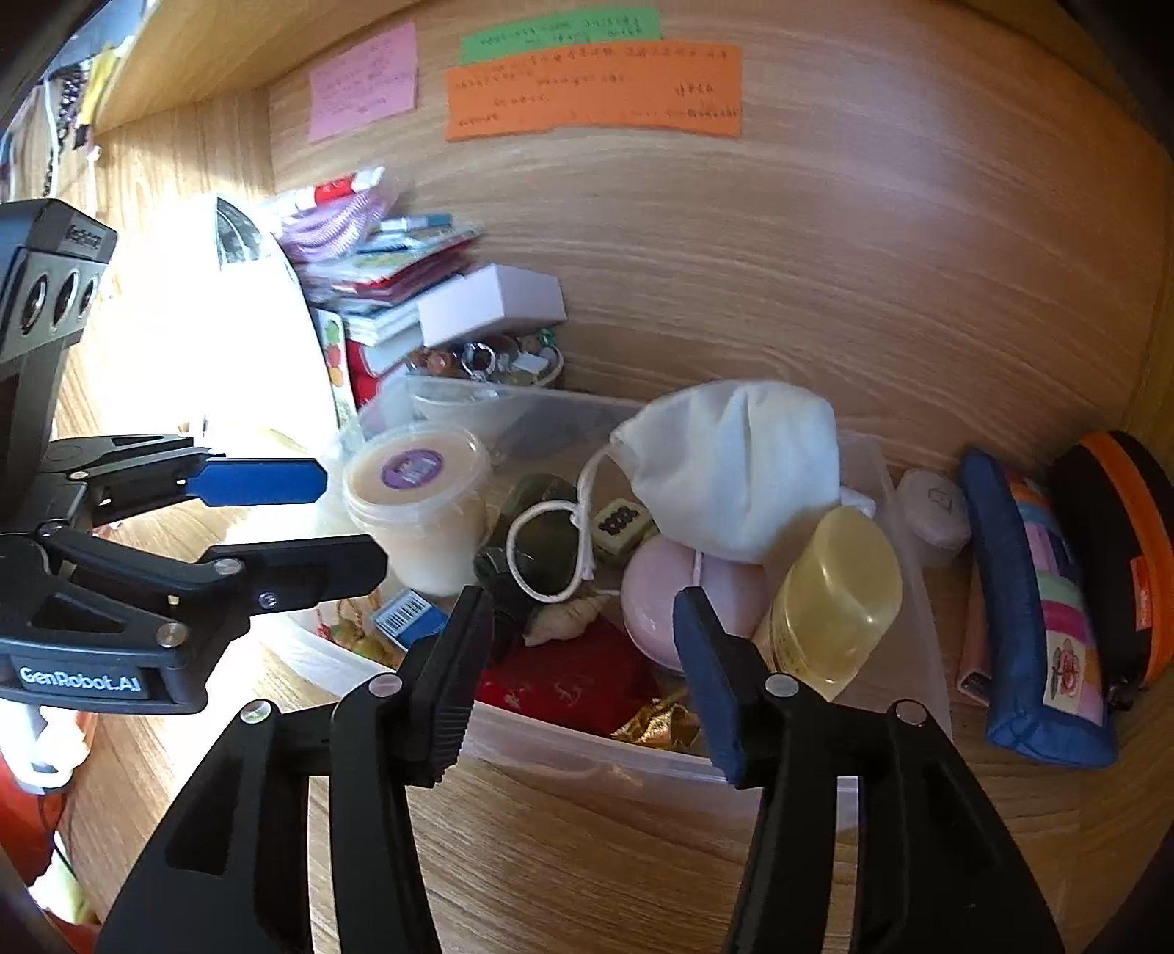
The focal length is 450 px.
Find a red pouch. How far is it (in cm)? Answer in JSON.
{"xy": [573, 678], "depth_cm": 15.3}
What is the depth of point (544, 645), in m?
0.169
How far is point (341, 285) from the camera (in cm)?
21.5
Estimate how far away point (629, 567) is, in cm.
17.2
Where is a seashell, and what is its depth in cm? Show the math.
Position in the image: (569, 621)
Edge pixels: (523, 634), (604, 609)
Size in the image = sqrt((604 - 523)^2 + (634 - 609)^2) = 85 px
True size: about 3.4 cm
Distance = focal length * true size / size in the image = 450 * 3.4 / 85 = 18.0 cm
